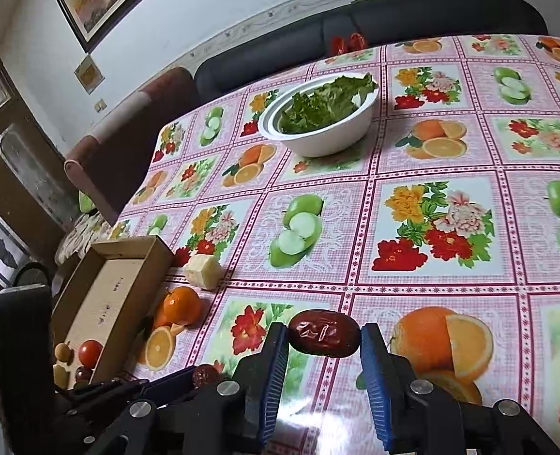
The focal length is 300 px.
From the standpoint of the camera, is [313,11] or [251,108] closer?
[251,108]

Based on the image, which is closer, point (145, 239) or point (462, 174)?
point (462, 174)

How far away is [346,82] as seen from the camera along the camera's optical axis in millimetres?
300

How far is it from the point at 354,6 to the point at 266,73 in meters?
0.57

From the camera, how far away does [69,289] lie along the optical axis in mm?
383

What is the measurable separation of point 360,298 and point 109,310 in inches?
12.64

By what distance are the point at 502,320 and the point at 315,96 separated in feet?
1.03

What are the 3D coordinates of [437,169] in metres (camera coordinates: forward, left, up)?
(0.248, -0.145, 0.058)

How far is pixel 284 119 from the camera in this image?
14.11 inches

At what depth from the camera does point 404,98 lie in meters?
0.35

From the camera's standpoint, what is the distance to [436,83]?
0.34 meters

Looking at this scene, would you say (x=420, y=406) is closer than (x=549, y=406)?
Yes

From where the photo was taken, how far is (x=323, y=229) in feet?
0.87

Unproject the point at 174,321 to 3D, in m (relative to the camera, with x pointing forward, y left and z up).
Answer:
(0.251, 0.099, -0.082)

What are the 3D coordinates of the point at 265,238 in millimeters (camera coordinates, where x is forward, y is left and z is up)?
(293, 14, -11)

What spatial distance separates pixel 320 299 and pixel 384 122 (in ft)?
0.81

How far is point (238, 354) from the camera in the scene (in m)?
0.22

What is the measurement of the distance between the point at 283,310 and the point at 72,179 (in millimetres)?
1486

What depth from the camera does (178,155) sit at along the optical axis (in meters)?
0.56

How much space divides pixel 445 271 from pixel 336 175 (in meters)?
0.16

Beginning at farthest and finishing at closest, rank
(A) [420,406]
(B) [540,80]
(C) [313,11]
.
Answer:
(C) [313,11] > (B) [540,80] > (A) [420,406]

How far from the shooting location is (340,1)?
1220mm

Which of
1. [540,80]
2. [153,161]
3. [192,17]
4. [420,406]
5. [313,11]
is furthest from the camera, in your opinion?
[192,17]
